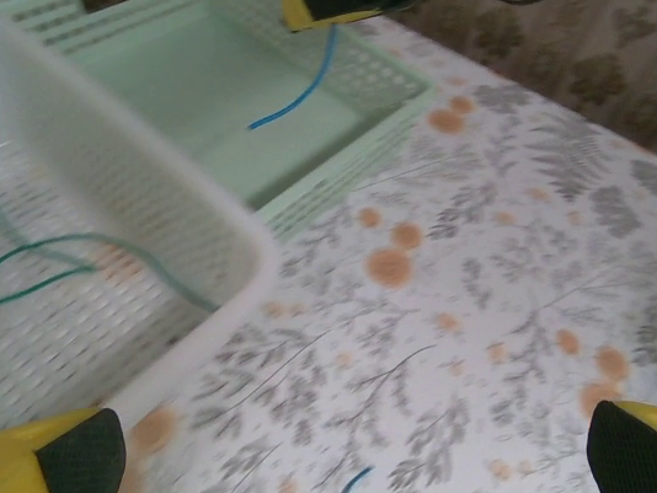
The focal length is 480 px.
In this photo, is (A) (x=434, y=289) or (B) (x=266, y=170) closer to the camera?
(A) (x=434, y=289)

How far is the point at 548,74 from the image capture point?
0.62 meters

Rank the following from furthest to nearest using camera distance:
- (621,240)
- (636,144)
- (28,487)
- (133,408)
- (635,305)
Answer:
(636,144) → (621,240) → (635,305) → (133,408) → (28,487)

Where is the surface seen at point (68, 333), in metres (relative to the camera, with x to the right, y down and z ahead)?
(-0.185, 0.062, 0.346)

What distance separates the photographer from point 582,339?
39.6 cm

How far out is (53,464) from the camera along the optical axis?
76 mm

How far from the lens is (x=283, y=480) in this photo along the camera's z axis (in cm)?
31.0

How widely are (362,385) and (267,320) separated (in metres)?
0.09

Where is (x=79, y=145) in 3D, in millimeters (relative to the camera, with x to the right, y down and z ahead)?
(-194, -78, 379)

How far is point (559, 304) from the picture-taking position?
414mm

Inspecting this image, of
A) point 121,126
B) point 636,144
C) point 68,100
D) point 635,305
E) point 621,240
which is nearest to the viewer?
point 121,126

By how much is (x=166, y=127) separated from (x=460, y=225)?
0.30 m

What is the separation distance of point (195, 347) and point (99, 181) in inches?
8.12

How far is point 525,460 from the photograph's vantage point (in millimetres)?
334

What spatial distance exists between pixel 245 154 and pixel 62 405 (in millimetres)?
264

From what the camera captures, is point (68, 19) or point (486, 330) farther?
point (68, 19)

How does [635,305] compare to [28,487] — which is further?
[635,305]

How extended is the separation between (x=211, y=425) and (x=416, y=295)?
190 millimetres

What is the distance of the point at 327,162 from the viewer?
365 millimetres

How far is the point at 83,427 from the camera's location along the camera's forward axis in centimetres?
8.4

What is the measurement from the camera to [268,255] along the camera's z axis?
28.3 centimetres

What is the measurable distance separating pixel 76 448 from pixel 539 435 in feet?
1.13

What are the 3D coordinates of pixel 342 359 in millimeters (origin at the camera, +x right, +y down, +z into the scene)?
(11, 86, 363)
